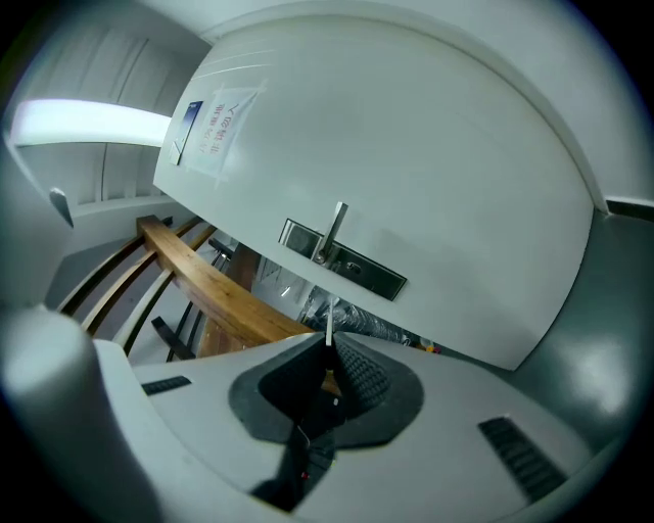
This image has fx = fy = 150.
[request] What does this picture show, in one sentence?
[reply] It shows a gripper's view of a pale door with a metal handle, next to a wooden structure in an indoor space.
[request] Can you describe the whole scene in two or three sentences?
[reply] A wide, rounded view shows a large pale door with a metal lever handle and a paper with red writing stuck to it. To the left are a wooden frame with slats and a bright light, and a grey floor is visible on the right. Part of the gripper, with dark jaws, is at the bottom.
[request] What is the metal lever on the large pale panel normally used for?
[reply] Opening the door
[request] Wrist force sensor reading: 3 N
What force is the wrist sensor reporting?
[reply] The wrist sensor is reporting 3 N.
[request] I want to know how far pixel column 273, row 286 is from the camera.
[reply] approx. 2810 millimeters
[request] how far the lock plate at column 348, row 264 from pixel column 273, row 286
[reply] approx. 2713 millimeters
[request] Between pixel column 228, row 144 and pixel column 428, row 229, which is nearer the lens?
[reply] pixel column 428, row 229
